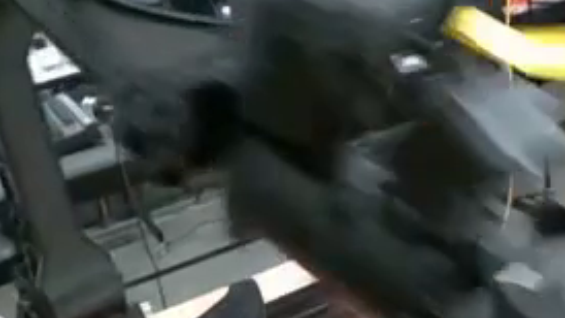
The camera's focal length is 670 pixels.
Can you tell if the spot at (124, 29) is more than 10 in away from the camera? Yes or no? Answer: Yes.
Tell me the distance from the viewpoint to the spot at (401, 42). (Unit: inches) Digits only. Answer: 9
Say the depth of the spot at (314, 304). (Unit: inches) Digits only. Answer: 28
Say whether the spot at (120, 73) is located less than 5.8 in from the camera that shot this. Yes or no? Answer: No.
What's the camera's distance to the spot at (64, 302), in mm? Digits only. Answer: 557
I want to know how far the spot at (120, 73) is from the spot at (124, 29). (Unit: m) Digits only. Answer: 0.04
